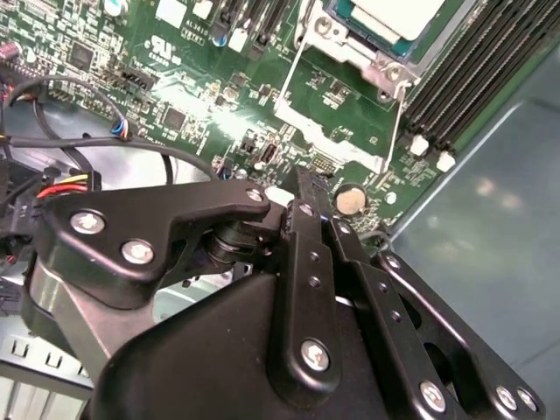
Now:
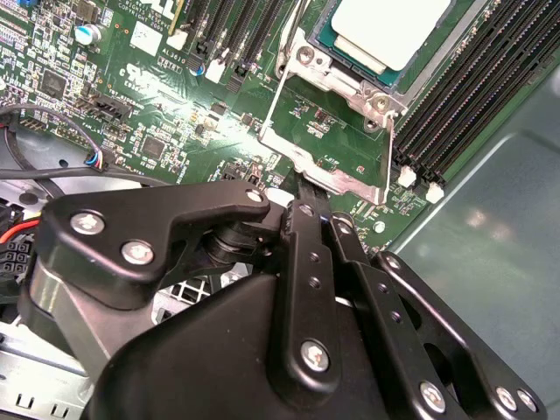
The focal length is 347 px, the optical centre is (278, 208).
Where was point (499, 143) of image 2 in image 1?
[508, 112]
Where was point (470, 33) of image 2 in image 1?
[481, 4]
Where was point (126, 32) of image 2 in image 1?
[152, 5]
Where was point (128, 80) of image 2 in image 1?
[152, 51]
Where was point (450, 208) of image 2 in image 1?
[459, 179]
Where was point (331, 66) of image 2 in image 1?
[347, 36]
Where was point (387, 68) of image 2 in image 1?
[401, 38]
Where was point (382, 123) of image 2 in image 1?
[394, 95]
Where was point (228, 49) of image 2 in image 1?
[250, 20]
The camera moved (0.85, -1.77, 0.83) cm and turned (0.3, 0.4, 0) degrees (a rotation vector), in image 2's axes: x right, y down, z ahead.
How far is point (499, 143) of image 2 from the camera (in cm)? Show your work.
Match in image 1: (508, 112)
Lens distortion: small
With the camera's turn undone = (508, 112) rotated by (-0.3, -0.4, 0) degrees = (504, 114)
Parallax in y = 114 - 143 = -29 px
Pixels from centre = 114 - 208 = -94 px
Depth = (focal length * move down - pixels from centre * move ahead) / parallax = (347 * (-1.77) - (-94) * 0.83) / (-29) = (-614.19 - (-78.02)) / (-29) = -536.17 / (-29) = 18.5 cm
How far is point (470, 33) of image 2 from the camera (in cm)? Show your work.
Match in image 1: (481, 4)
Lens distortion: small
With the camera's turn undone = (481, 4) rotated by (-0.3, -0.4, 0) degrees = (477, 7)
Parallax in y = 7 - 33 = -26 px
Pixels from centre = 7 - 208 = -201 px
Depth = (focal length * move down - pixels from centre * move ahead) / parallax = (347 * (-1.77) - (-201) * 0.83) / (-26) = (-614.19 - (-166.83)) / (-26) = -447.36 / (-26) = 17.2 cm
